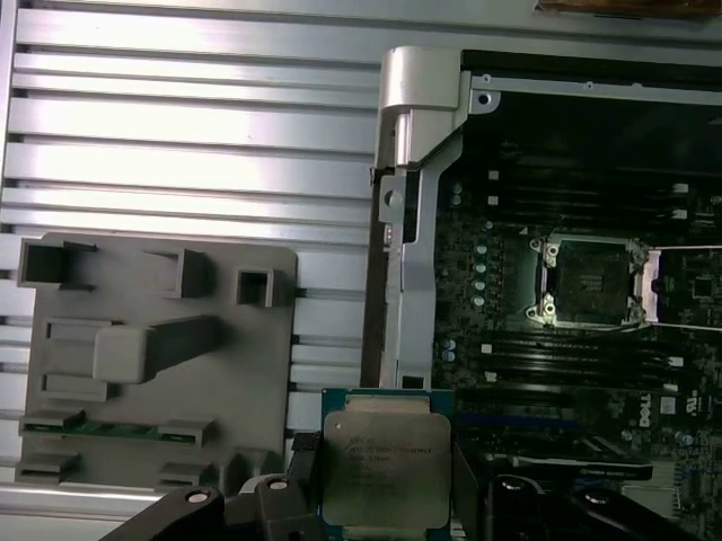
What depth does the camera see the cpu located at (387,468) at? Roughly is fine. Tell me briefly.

Roughly 15cm from the viewpoint.

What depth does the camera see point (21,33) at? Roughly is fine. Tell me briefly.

Roughly 39cm from the viewpoint.

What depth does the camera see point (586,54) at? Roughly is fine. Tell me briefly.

Roughly 39cm from the viewpoint.

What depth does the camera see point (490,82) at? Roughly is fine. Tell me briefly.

Roughly 21cm from the viewpoint.

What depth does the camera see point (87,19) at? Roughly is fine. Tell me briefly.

Roughly 39cm from the viewpoint.

